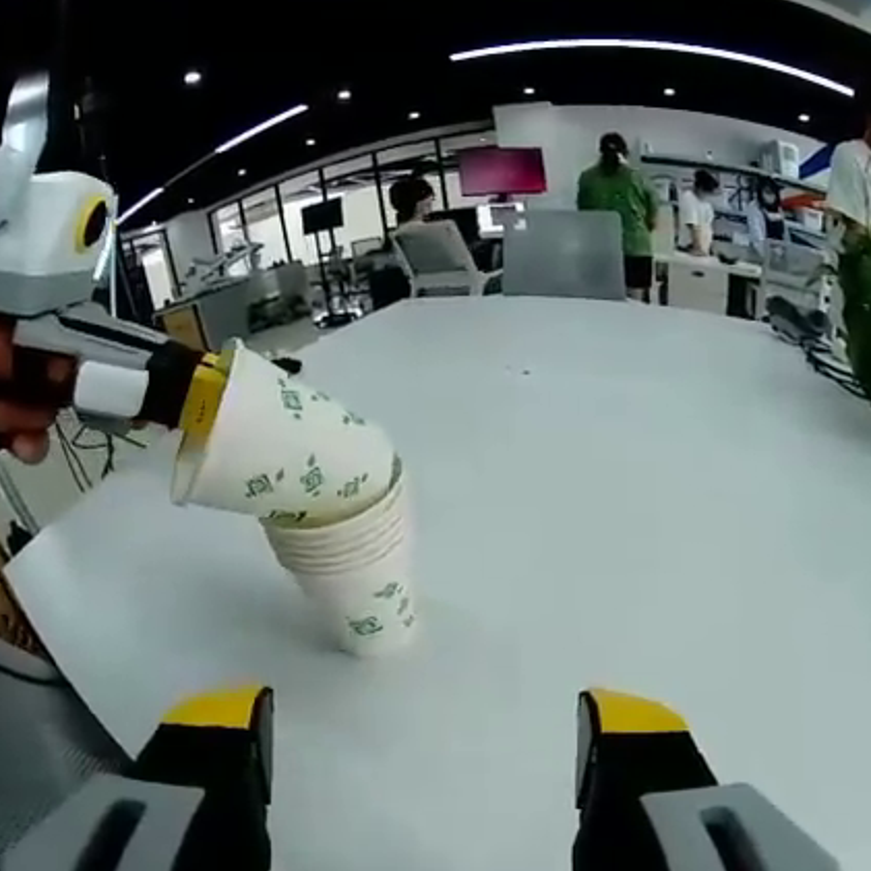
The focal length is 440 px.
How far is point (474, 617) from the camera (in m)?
0.26
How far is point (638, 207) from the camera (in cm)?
177.5
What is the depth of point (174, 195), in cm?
456.9
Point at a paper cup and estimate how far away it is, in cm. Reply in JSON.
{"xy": [288, 458], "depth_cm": 16.8}
